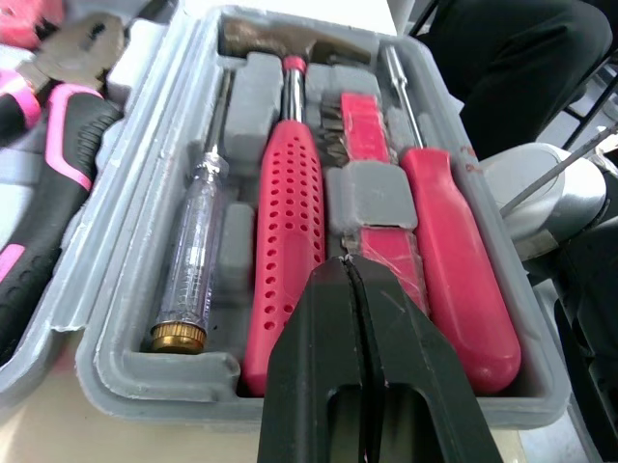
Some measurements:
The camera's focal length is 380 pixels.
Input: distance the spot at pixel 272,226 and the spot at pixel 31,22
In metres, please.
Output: Estimated: 0.137 metres.
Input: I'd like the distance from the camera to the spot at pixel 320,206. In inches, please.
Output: It's roughly 4.8 inches from the lens.
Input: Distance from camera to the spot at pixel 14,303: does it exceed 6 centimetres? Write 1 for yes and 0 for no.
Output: 1
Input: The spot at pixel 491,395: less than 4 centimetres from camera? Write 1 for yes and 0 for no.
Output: 0
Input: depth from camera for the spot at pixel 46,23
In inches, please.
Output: Maybe 6.0 inches.
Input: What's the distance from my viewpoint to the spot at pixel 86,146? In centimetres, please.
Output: Somewhere near 11.7 centimetres.
